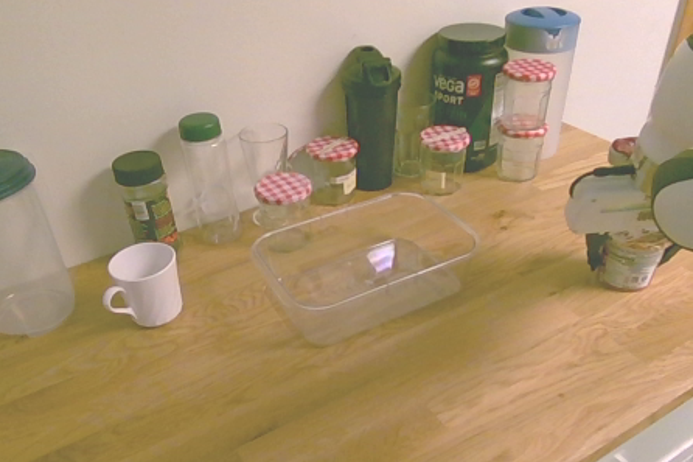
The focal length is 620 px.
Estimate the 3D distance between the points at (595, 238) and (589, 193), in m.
0.095
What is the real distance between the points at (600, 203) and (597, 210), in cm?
1.4
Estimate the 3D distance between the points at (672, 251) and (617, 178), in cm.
17.2
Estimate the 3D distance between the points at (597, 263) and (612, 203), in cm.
12.8
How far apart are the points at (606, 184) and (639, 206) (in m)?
0.054
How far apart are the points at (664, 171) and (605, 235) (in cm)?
22.8
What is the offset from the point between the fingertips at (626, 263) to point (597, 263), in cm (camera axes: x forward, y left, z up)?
-1.9, 4.8, 0.0
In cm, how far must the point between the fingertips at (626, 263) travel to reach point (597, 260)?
5.6
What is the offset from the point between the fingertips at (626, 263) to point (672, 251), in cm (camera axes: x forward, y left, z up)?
-4.0, -3.9, 1.5
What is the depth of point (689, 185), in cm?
51.2
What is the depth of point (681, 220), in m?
0.527
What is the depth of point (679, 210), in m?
0.524
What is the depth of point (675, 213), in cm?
52.9
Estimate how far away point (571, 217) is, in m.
0.726
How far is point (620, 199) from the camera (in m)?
0.693
